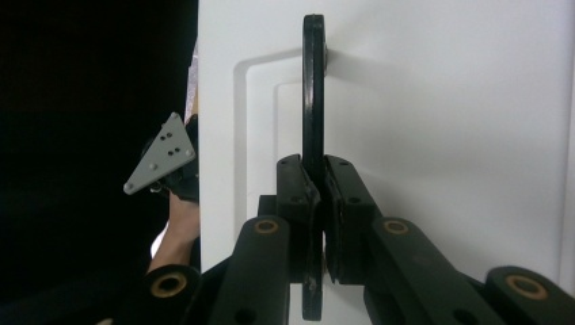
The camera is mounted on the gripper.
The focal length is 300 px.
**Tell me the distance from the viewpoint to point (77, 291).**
1098 mm

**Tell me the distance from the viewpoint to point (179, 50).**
1028 mm

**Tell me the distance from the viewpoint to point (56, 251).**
977 mm

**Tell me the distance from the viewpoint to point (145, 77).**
977 mm

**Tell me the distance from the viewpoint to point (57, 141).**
865 mm

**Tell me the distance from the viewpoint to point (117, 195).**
1046 mm

